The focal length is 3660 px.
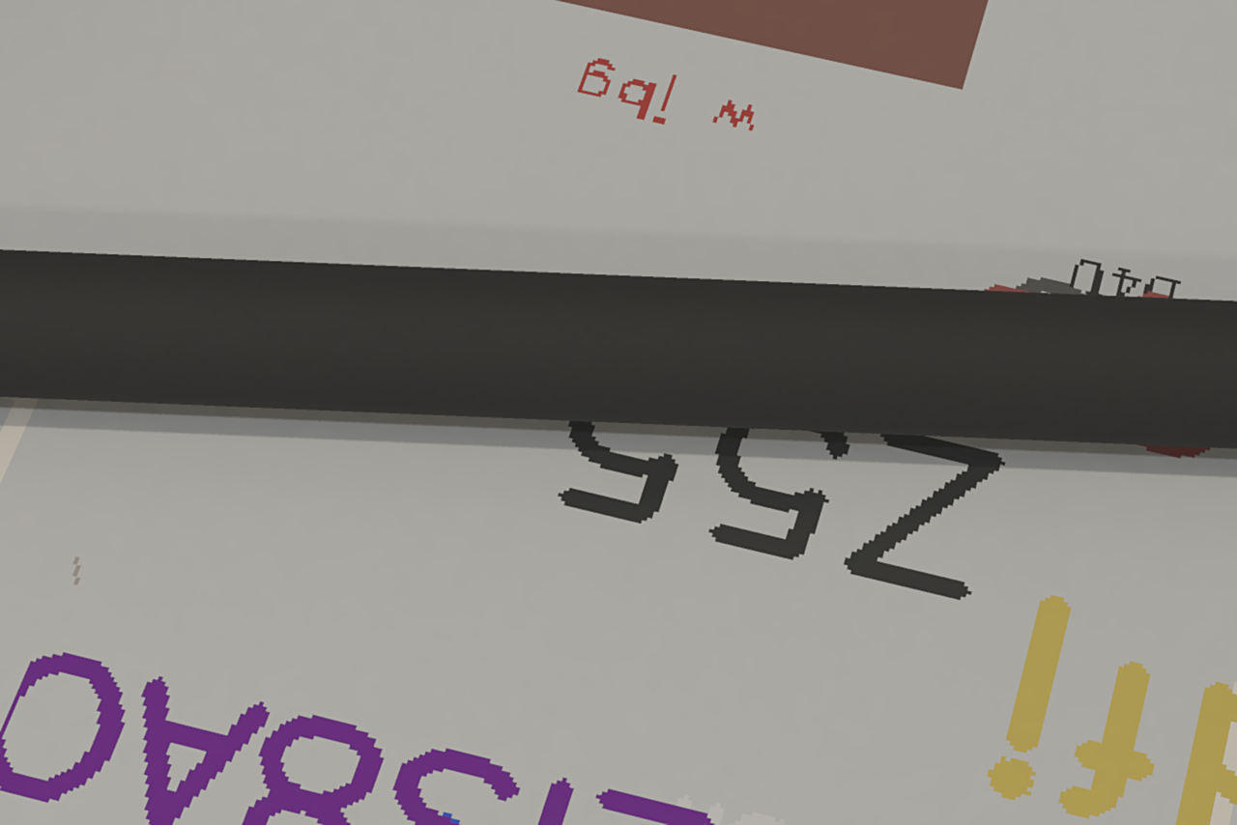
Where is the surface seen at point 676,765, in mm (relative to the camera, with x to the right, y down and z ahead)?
(9, 56, 581)

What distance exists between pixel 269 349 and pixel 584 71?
9.6 cm

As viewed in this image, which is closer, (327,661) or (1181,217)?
(327,661)

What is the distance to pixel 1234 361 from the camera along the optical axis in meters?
0.60

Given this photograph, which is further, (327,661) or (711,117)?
(711,117)

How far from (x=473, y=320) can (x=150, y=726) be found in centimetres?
8.4

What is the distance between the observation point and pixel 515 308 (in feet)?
1.97

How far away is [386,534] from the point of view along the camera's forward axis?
1.984 ft

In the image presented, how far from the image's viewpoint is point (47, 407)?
618 mm

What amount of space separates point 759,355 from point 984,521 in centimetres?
4.8

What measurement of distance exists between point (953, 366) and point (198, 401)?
0.12 metres

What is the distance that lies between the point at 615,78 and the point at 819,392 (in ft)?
0.30

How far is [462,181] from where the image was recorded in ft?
2.13

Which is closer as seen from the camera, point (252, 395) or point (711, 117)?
point (252, 395)

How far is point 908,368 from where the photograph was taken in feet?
1.96

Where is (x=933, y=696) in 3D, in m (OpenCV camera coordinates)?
(0.051, 0.046, 0.589)

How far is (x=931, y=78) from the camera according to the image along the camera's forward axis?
66.4 centimetres

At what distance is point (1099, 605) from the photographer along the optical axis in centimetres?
59.9

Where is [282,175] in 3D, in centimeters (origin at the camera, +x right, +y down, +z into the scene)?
(-5.9, -4.2, 64.8)

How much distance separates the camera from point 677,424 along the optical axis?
0.61m
